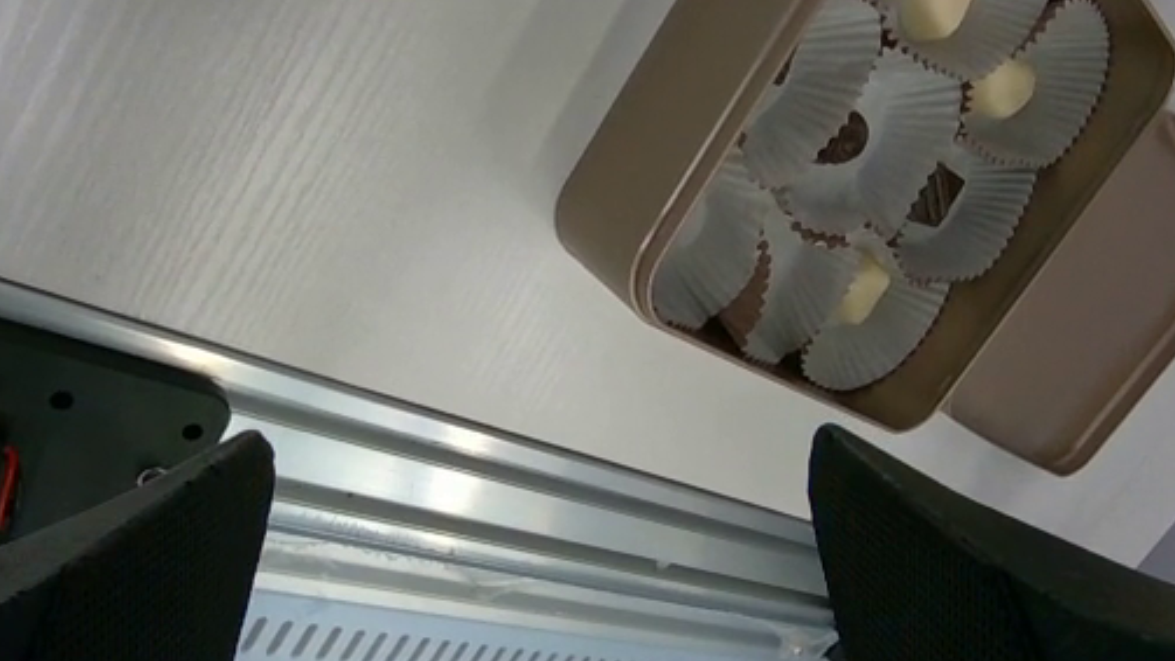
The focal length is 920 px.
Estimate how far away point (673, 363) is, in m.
0.387
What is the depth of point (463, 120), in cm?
29.2
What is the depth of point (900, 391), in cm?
39.9
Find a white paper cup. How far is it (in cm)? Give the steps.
Pixel: (909, 103)
Edge pixels: (821, 232), (940, 76)
Size in pixels = √((940 - 821)² + (232 - 76)²) = 196 px
Real size ≈ 7.2 cm
Depth = focal length × real size / size in pixels = 920 × 7.2 / 196 = 33.8 cm
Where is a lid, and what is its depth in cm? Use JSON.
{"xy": [1164, 239], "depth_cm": 50.7}
